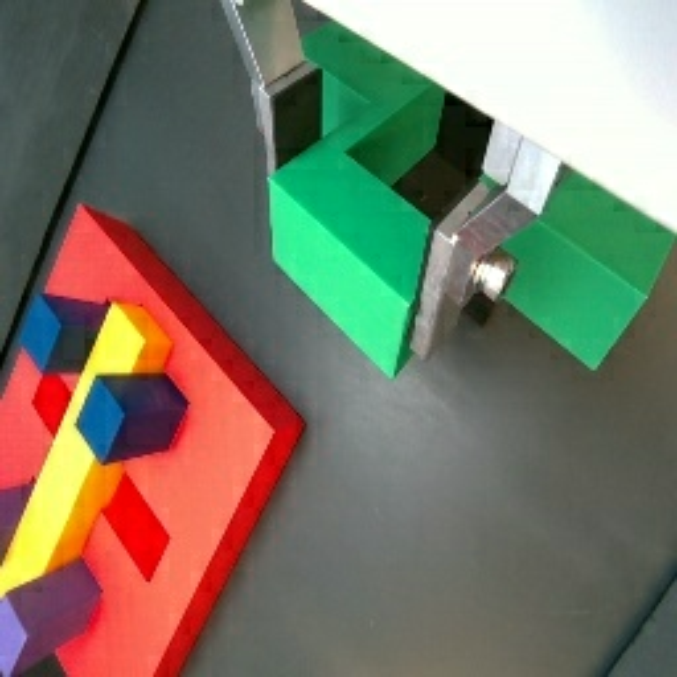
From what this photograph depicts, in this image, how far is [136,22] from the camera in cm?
40.5

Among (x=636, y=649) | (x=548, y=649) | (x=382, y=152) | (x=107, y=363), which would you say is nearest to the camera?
(x=382, y=152)

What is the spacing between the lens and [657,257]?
0.147m

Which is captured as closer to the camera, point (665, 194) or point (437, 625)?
point (665, 194)

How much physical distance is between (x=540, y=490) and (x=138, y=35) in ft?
1.512

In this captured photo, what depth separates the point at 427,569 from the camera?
285mm

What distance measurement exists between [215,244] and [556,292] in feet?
0.916

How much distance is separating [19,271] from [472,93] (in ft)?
1.635

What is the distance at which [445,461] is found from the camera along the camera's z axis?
0.285 metres

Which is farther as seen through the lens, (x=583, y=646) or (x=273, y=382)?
(x=273, y=382)

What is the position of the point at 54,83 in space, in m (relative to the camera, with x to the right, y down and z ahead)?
(-0.263, -0.185, 0.390)

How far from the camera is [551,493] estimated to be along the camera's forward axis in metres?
0.261

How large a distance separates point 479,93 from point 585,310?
10.8 cm

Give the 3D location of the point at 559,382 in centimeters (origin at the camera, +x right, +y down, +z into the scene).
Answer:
(14.6, 1.9, 26.2)

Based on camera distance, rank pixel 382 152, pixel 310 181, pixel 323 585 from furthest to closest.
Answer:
pixel 323 585 → pixel 382 152 → pixel 310 181

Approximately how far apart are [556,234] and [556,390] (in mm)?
140

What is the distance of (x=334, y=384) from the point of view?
31.5cm

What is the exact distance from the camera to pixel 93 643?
0.317 meters

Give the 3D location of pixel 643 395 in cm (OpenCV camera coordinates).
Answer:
(18.8, 2.4, 24.6)

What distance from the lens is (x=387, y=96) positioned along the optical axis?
0.611 ft

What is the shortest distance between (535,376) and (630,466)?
65 millimetres

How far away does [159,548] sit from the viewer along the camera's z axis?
1.095 feet

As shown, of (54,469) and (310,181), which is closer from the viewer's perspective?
(310,181)
